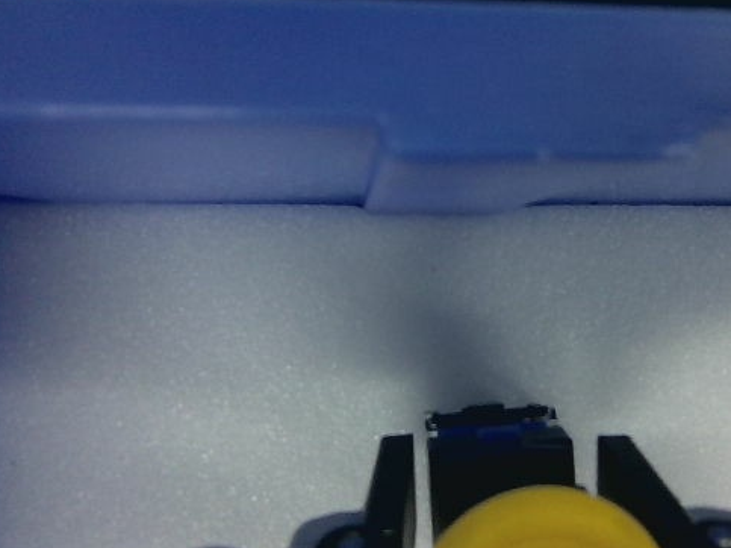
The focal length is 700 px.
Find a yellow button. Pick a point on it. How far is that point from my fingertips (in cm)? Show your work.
Where the fingertips would meet: at (507, 476), depth ≈ 16.0 cm
Yellow button: at (545, 533), depth ≈ 11.1 cm
Forward = object depth - fingertip depth = 11.1 - 16.0 = -4.9 cm
Right of the fingertips ≈ 0.2 cm
Down from the fingertips ≈ -0.9 cm
Straight-line distance = sqrt(forward^2 + right^2 + down^2) = sqrt((-4.9)^2 + 0.2^2 + (-0.9)^2) = 5.0 cm
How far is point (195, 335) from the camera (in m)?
0.17
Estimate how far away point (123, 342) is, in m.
0.17
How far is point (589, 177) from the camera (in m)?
0.09
